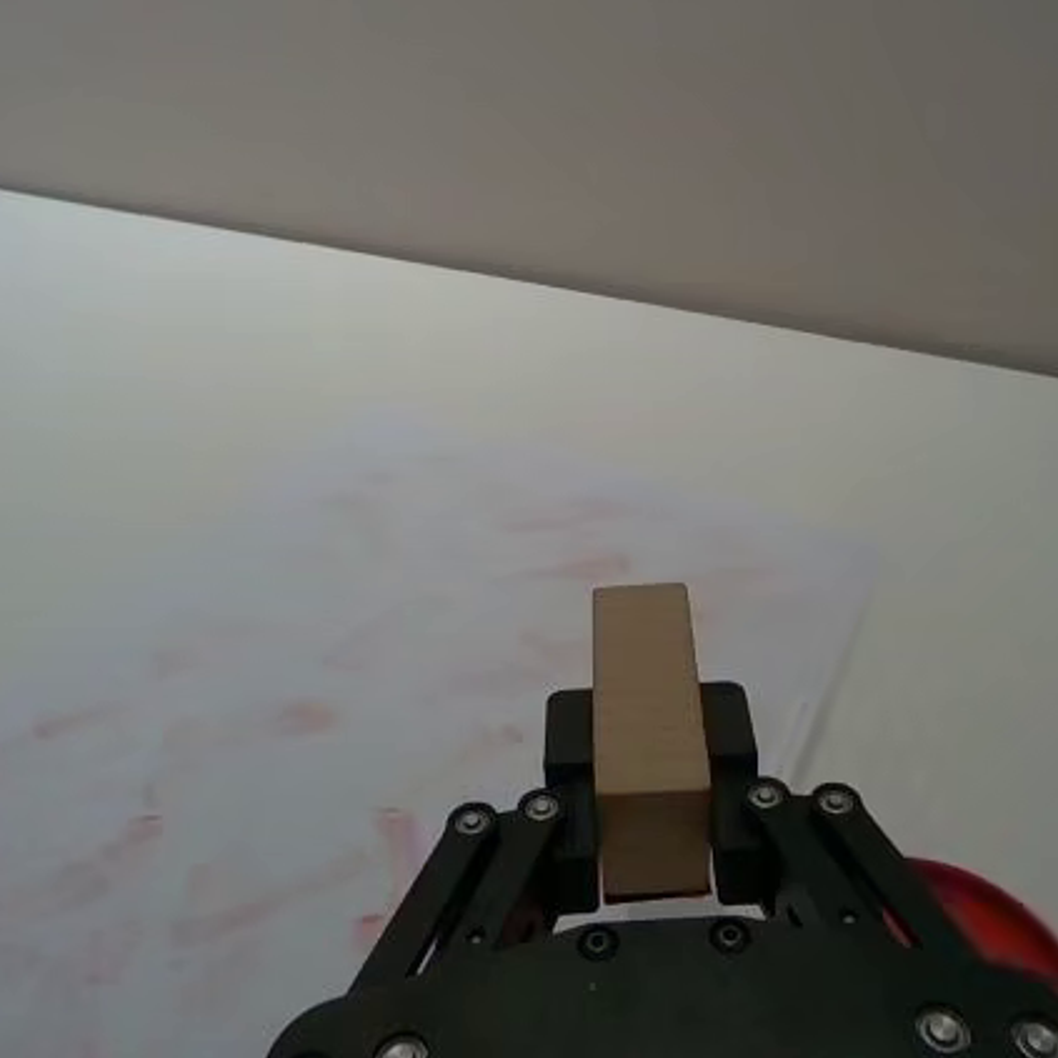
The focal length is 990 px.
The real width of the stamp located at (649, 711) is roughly 1.8 cm.
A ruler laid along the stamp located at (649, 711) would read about 5.1 cm.
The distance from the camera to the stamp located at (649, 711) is 16.1 cm.
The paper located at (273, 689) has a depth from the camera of 27.7 cm.
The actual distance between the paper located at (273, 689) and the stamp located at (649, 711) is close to 15.6 cm.
